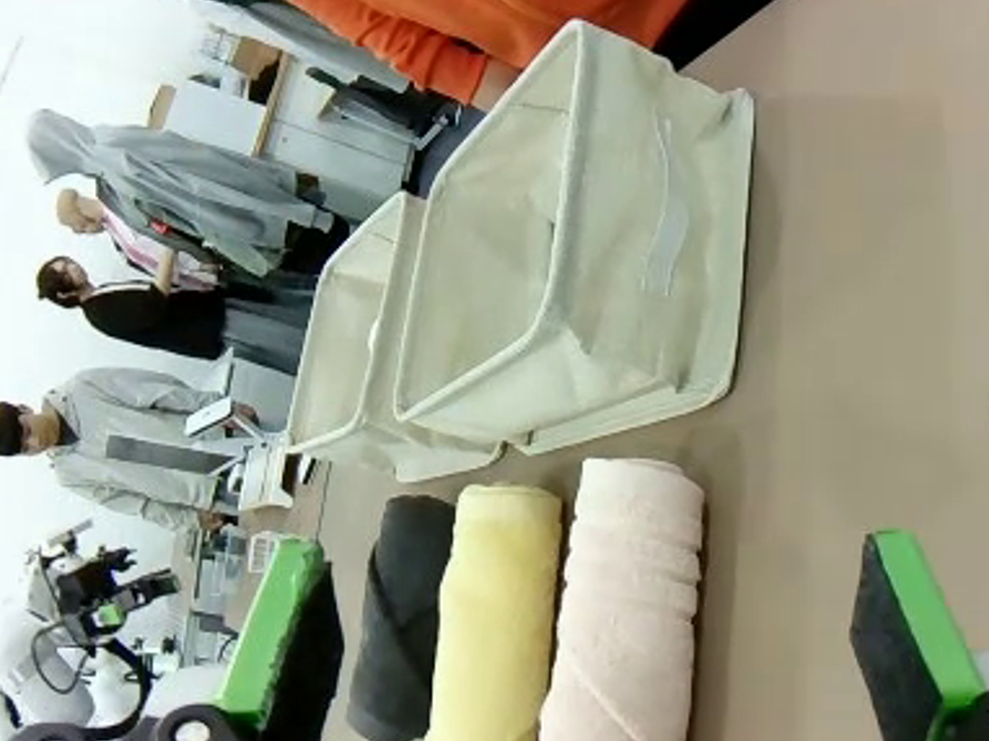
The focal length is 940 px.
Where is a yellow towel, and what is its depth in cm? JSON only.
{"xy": [506, 529], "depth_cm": 63.9}
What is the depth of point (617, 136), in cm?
54.1
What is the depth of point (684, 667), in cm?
49.4
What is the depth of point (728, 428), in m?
0.543
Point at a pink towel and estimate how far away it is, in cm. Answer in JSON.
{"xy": [622, 682], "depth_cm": 46.7}
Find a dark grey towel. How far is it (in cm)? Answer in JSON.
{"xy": [415, 540], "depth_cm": 78.6}
